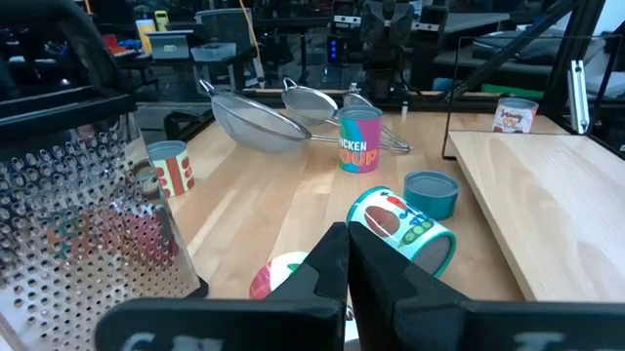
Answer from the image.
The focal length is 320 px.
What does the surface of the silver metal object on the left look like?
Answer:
It is covered with rows of small holes.
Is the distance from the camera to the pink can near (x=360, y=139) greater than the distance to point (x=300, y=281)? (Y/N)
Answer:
Y
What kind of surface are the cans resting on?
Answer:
They are on a light brown wooden tabletop.
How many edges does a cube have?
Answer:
Twelve
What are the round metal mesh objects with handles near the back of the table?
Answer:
Strainers
